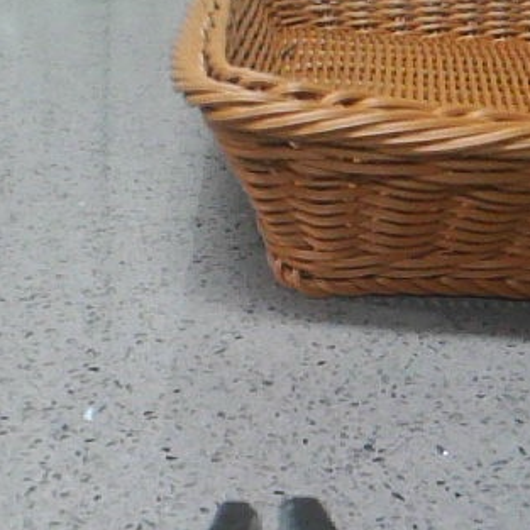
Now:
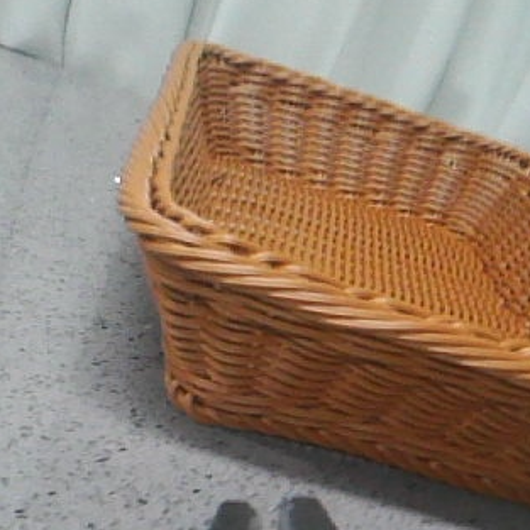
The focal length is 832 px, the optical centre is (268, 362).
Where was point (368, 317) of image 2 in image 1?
[464, 135]
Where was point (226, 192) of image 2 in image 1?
[299, 62]
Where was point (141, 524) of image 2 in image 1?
[271, 404]
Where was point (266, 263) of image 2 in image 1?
[339, 103]
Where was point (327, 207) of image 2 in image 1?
[412, 51]
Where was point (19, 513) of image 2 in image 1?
[149, 415]
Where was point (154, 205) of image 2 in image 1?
[210, 73]
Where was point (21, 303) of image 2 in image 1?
[113, 219]
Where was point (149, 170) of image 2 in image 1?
[201, 42]
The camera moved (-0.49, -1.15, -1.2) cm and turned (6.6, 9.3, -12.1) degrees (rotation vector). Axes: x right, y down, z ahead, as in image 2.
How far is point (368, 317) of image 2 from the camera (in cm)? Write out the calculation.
Same point in image 1: (464, 135)
Lens distortion: small
With the camera's turn undone = (464, 135) rotated by (-6.6, -9.3, 12.1) degrees = (355, 269)
Shift in y = 269 - 317 = -48 px
Pixels from centre = 269 - 362 = -93 px
Depth = (focal length · move down - pixels from centre · move ahead) / shift = (832 · (-1.15) - (-93) · (-1.2)) / (-48) = (-956.8 - 111.6) / (-48) = -1068.4 / (-48) = 22.3 cm
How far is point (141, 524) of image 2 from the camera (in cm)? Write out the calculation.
Same point in image 1: (271, 404)
Lens distortion: small
With the camera's turn undone = (271, 404) rotated by (-6.6, -9.3, 12.1) degrees = (115, 487)
Shift in y = 487 - 524 = -37 px
Pixels from centre = 487 - 362 = 125 px
Depth = (focal length · move down - pixels from centre · move ahead) / shift = (832 · (-1.15) - 125 · (-1.2)) / (-37) = (-956.8 - (-150)) / (-37) = -806.8 / (-37) = 21.8 cm
